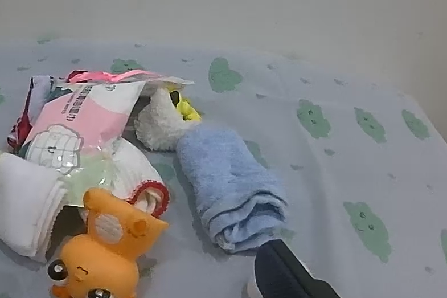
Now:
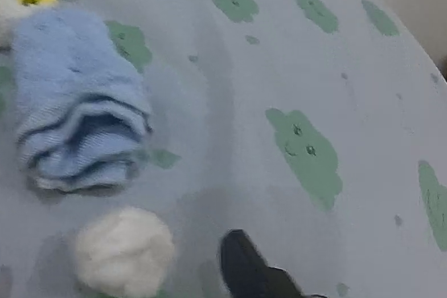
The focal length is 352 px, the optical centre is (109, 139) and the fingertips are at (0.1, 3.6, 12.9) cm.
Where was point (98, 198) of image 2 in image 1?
[251, 257]
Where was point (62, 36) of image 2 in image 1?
[222, 149]
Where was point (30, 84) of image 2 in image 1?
[209, 181]
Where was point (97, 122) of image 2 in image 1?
[260, 208]
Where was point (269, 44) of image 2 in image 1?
[340, 154]
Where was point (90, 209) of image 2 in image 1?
[246, 264]
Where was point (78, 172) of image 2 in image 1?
[244, 240]
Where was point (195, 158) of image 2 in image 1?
[304, 233]
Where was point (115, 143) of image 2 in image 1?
[270, 221]
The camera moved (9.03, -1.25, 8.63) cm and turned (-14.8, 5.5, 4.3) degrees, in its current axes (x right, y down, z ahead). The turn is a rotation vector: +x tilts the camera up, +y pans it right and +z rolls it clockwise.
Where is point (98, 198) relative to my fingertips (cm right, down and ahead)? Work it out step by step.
Same point in image 1: (251, 257)
Lens distortion: too large to triangulate
Estimated depth ≈ 16.9 cm
Right of the camera = (x - centre x) * depth / focal length = (98 - 109) * 16.9 / 352 = -0.5 cm
Down from the camera = (y - centre y) * depth / focal length = (198 - 139) * 16.9 / 352 = 2.8 cm
From the fingertips = (right, down, depth) - fingertips = (-0.5, 2.8, 16.9) - (0.1, 3.6, 12.9) = (-0.6, -0.8, 4.0) cm
Is that point where the fingertips would close? no
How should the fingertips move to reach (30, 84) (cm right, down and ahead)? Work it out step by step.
Same point in image 1: (209, 181)
Lens distortion: small
Corrected for the turn = (209, 181) rotated by (14.8, -5.5, -4.3) degrees = (173, 83)
Disparity in x = 173 - 30 = 143 px
Pixels from centre = 173 - 109 = 64 px
Depth = (focal length * move right - pixels from centre * move ahead) / disparity = (352 * 9.03 - 64 * 8.63) / 143 = (3178.56 - 552.32) / 143 = 2626.24 / 143 = 18.4 cm
Right of the camera = (x - centre x) * depth / focal length = (30 - 109) * 18.4 / 352 = -4.1 cm
Down from the camera = (y - centre y) * depth / focal length = (84 - 139) * 18.4 / 352 = -2.9 cm
From the fingertips = (right, down, depth) - fingertips = (-4.1, -2.9, 18.4) - (0.1, 3.6, 12.9) = (-4.2, -6.5, 5.5) cm
Is that point where the fingertips would close? no
